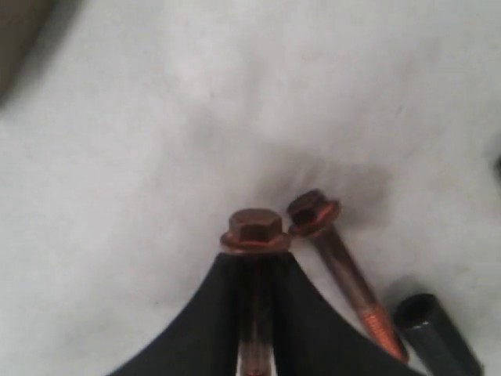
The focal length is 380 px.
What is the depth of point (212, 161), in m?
0.129
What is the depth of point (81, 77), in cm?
12.4
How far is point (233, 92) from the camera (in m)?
0.127
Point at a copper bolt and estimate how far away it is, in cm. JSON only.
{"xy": [252, 230], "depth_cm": 10.6}
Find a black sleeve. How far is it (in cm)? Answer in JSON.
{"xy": [436, 338], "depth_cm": 13.4}
